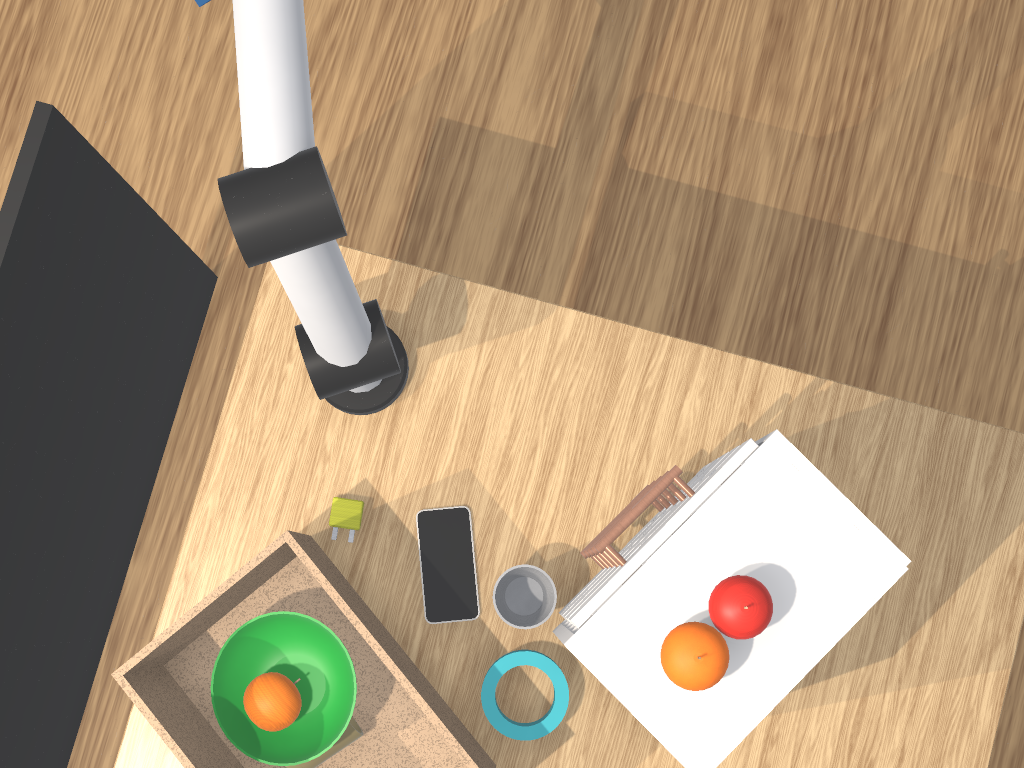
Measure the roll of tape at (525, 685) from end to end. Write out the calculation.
Actual span ≈ 11.2 cm
Endpoints: (525, 650), (525, 740)
Span in pixels = 740 - 650 = 90 px
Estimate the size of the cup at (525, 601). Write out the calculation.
Actual span ≈ 7.9 cm
Endpoints: (525, 565), (525, 628)
Span in pixels = 628 - 565 = 63 px
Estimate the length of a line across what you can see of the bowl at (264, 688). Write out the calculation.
Actual span ≈ 18.1 cm
Endpoints: (211, 688), (356, 688)
Span in pixels = 356 - 211 = 145 px
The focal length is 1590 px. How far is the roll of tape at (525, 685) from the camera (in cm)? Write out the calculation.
Depth = focal length * actual span / span in pixels = 1590 * 11.2 / 90 = 197.9 cm
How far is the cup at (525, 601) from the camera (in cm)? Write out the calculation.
Depth = focal length * actual span / span in pixels = 1590 * 7.9 / 63 = 199.4 cm
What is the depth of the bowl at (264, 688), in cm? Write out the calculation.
Depth = focal length * actual span / span in pixels = 1590 * 18.1 / 145 = 198.5 cm
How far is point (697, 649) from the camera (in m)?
1.551
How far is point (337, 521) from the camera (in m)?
2.053
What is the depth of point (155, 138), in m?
2.860
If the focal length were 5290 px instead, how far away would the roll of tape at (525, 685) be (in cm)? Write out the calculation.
Depth = focal length * actual span / span in pixels = 5290 * 11.2 / 90 = 658.3 cm
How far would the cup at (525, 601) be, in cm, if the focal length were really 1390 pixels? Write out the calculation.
Depth = focal length * actual span / span in pixels = 1390 * 7.9 / 63 = 174.3 cm
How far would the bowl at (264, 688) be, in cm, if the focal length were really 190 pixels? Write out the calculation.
Depth = focal length * actual span / span in pixels = 190 * 18.1 / 145 = 23.7 cm
